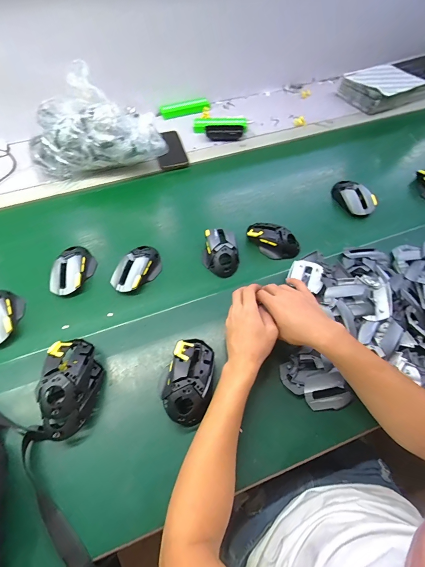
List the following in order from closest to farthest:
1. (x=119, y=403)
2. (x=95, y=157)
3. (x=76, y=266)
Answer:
(x=119, y=403)
(x=76, y=266)
(x=95, y=157)

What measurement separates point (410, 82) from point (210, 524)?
1.214 m

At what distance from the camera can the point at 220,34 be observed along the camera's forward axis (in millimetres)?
1401

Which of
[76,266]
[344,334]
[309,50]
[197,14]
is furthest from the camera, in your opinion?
[197,14]

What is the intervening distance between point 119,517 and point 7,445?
191mm

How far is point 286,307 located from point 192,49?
1.690 m

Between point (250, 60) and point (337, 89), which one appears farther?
point (250, 60)

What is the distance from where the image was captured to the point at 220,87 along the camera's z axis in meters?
1.581

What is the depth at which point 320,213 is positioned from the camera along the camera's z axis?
649mm

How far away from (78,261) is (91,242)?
0.369 m

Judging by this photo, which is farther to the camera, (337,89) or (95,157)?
(337,89)

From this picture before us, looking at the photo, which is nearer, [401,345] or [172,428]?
[172,428]

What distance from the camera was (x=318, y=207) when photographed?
2.167 ft

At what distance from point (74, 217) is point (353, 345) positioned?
2.633ft

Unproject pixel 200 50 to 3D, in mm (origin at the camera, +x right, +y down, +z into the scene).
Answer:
(-64, -1226, 1510)

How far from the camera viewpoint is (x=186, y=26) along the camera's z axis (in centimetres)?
142.6

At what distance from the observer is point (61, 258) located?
0.566 m

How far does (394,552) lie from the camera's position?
0.327 m

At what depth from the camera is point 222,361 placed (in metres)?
0.480

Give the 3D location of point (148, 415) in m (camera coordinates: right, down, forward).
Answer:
(-0.100, 0.205, 0.447)

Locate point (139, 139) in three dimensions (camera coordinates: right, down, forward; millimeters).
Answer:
(-164, -323, 643)

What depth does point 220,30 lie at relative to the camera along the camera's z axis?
1383 millimetres

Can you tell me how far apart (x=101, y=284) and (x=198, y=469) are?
0.366m
